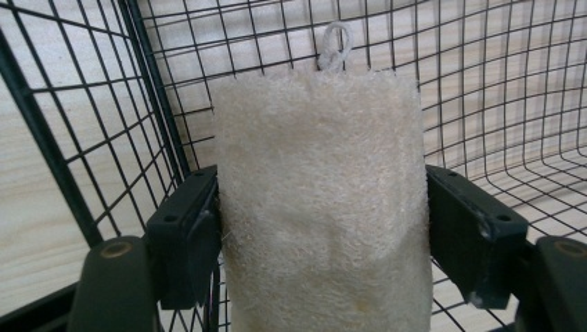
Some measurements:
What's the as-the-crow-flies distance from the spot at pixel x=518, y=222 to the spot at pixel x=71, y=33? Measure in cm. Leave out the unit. 15.8
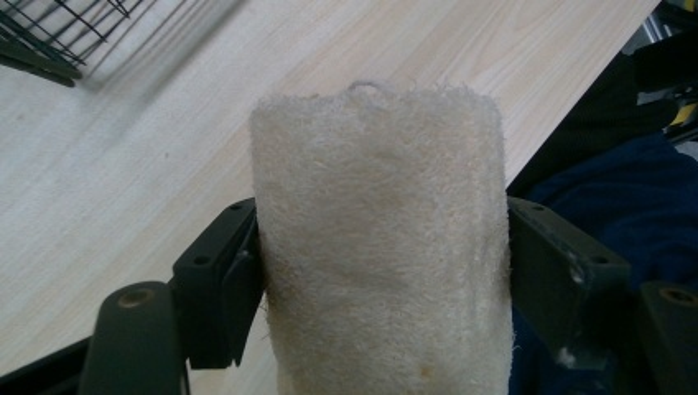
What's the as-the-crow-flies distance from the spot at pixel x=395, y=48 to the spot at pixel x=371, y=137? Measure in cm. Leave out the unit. 14.5
